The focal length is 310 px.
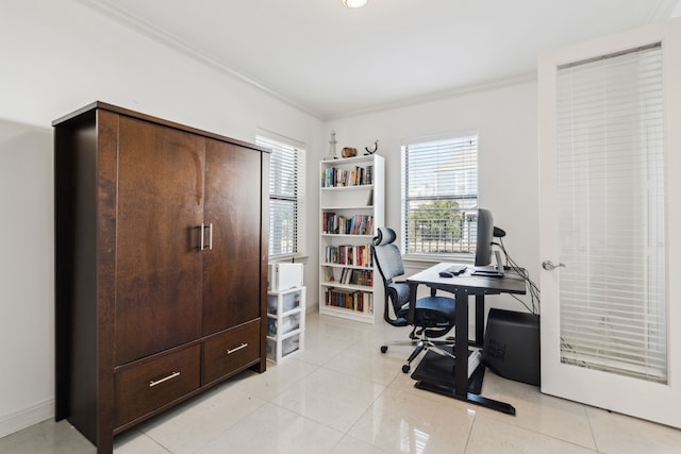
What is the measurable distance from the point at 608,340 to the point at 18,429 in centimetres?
362

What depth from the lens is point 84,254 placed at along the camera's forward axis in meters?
1.70

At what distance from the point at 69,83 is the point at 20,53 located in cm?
25

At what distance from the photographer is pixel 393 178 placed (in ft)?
12.9

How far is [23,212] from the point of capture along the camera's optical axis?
183cm

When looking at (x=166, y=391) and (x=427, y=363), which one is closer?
(x=166, y=391)

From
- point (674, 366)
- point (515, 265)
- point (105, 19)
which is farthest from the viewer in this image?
point (515, 265)

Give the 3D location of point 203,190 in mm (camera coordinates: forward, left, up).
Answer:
(2020, 903, 239)

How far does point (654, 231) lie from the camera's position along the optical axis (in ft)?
6.08

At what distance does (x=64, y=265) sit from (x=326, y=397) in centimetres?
185

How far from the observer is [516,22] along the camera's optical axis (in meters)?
2.32

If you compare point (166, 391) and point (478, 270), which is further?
point (478, 270)

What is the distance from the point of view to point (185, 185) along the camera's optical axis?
1.92 meters

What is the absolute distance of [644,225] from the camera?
6.18 ft

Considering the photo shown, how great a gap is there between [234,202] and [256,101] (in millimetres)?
1698

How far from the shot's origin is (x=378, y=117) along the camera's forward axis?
13.3 feet

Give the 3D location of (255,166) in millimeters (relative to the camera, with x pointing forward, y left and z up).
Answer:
(2391, 662, 474)

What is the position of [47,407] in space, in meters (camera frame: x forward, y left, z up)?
(1.90, 1.82, -1.12)

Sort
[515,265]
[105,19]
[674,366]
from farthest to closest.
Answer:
1. [515,265]
2. [105,19]
3. [674,366]

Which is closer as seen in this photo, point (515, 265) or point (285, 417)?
point (285, 417)

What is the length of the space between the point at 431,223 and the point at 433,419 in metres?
2.31

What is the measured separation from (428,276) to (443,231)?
1.42 meters

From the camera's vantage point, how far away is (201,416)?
1897 mm
